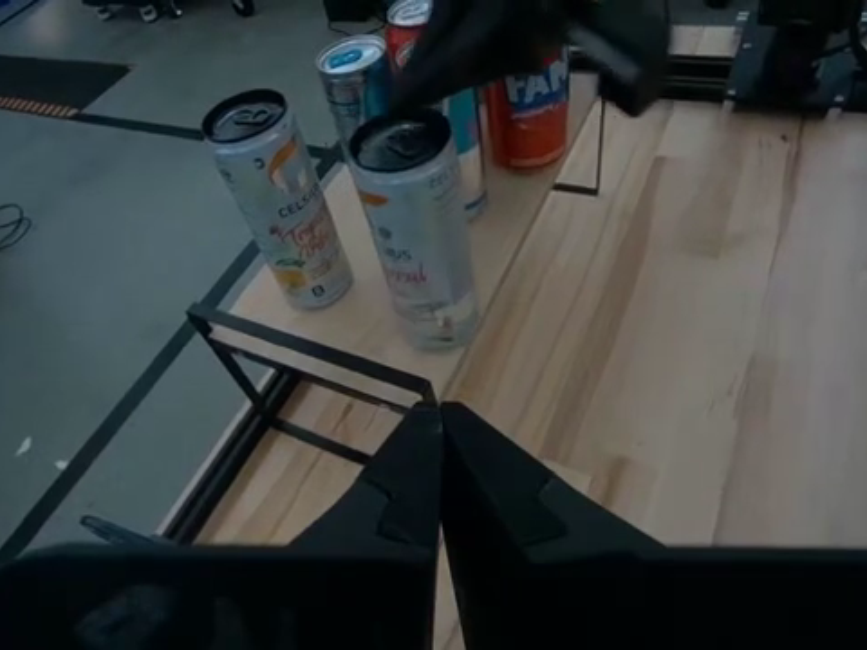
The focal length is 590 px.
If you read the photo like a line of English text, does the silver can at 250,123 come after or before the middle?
before
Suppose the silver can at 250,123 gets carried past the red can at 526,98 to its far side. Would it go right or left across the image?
right
